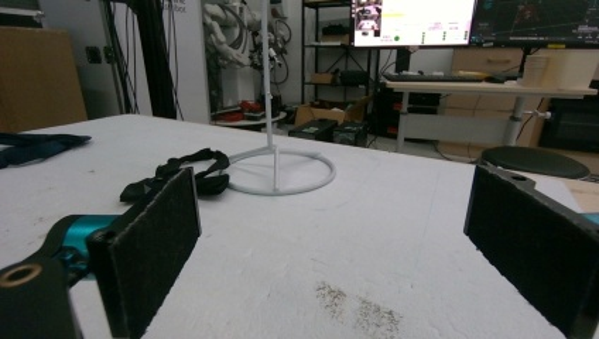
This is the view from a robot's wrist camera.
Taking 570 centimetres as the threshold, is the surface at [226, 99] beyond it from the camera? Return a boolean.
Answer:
false
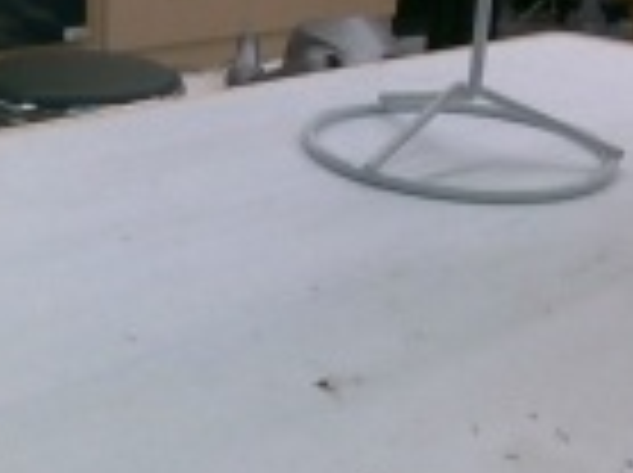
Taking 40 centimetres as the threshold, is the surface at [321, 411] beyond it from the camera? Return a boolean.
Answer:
false
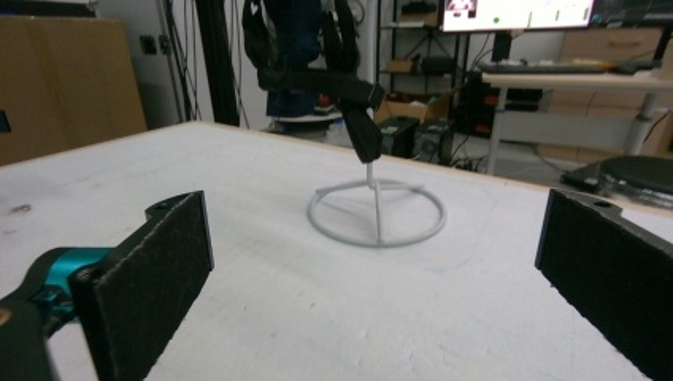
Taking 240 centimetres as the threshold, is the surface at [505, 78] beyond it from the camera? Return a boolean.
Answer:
false
